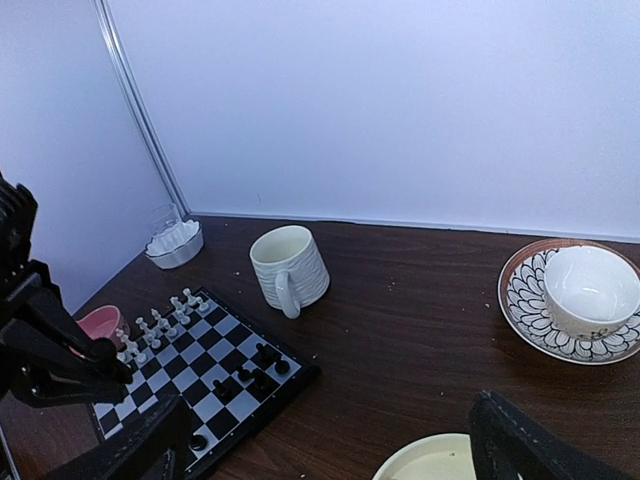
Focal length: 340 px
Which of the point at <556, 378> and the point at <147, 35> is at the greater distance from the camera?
That would be the point at <147, 35>.

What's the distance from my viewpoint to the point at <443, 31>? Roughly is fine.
Somewhere near 16 inches.

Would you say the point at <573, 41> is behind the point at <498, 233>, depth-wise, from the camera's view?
no

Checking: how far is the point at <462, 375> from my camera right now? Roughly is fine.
It's about 13 inches away.

